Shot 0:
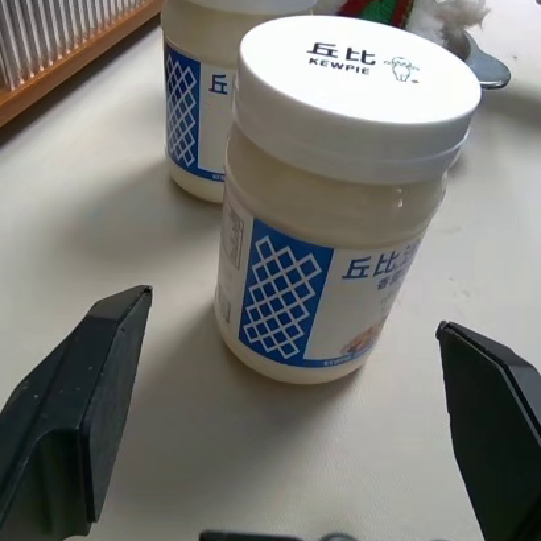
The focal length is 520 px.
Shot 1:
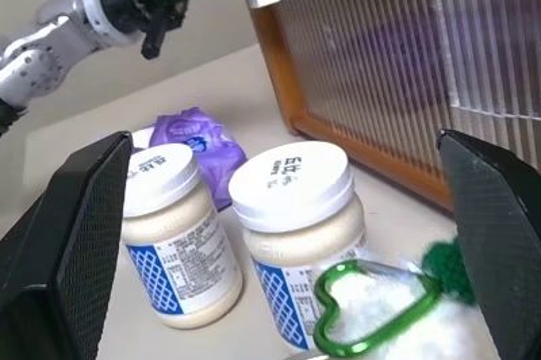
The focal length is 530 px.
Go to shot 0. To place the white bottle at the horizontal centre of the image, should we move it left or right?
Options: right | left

left

